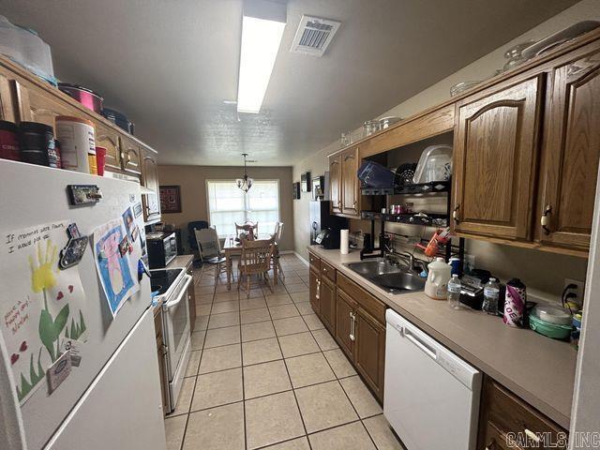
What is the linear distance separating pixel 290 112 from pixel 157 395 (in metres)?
2.41

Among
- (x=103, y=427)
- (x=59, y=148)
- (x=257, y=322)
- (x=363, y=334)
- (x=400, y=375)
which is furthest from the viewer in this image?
(x=257, y=322)

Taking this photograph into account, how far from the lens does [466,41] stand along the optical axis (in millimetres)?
1330

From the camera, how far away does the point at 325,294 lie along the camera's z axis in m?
2.62

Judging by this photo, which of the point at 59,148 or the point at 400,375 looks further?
the point at 400,375

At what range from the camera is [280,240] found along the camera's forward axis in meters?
6.45

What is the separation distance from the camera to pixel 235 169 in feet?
19.8

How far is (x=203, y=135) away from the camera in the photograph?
10.4 feet

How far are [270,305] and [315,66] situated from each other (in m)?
2.95

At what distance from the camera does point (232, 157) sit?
187 inches

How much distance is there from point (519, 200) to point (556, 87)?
1.43 ft

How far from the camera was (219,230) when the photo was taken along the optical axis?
616cm

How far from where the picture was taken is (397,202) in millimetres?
2328

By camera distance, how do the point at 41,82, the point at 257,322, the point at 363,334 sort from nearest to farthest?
the point at 41,82 < the point at 363,334 < the point at 257,322

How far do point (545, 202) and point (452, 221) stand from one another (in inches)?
17.5

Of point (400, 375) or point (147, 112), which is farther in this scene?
point (147, 112)

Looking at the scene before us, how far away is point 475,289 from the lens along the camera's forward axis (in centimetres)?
133

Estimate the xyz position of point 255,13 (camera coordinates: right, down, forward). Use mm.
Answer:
(-203, -965, 1068)

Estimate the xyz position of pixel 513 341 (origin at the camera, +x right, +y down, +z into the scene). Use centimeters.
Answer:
(92, 51, 101)

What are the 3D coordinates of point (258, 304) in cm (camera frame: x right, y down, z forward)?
(-62, 117, 346)

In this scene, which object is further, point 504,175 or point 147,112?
point 147,112

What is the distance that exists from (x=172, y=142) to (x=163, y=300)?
274 centimetres

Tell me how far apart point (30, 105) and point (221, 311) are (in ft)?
9.45
